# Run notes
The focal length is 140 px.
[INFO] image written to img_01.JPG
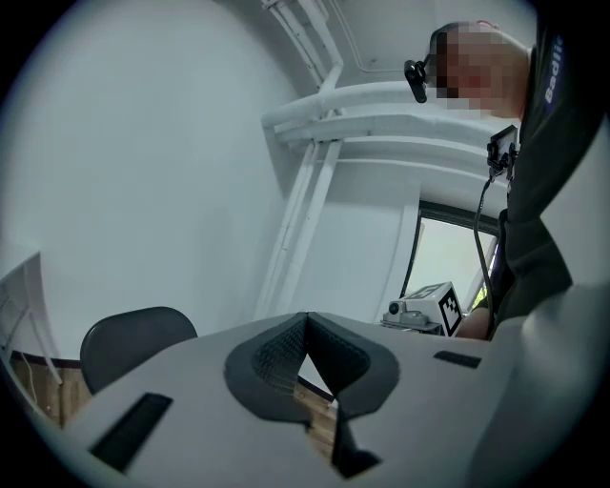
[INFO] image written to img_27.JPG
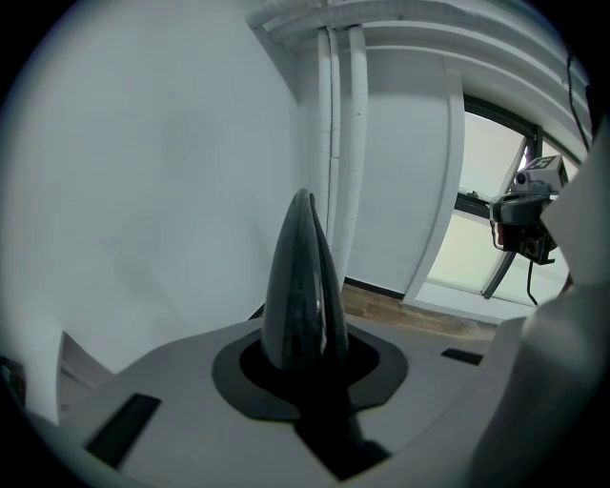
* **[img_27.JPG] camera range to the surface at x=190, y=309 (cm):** 58.5
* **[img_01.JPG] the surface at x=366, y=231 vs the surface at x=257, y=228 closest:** surface at x=366, y=231
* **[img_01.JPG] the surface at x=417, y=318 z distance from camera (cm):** 17.3
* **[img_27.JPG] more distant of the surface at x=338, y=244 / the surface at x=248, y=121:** surface at x=338, y=244
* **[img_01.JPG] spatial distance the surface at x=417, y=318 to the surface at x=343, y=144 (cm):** 134.1
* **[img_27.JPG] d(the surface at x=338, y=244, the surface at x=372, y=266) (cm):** 45.1
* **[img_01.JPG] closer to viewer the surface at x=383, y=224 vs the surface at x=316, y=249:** surface at x=383, y=224
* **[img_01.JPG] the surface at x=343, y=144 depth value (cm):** 107.6
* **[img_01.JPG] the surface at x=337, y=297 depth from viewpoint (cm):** 101.5
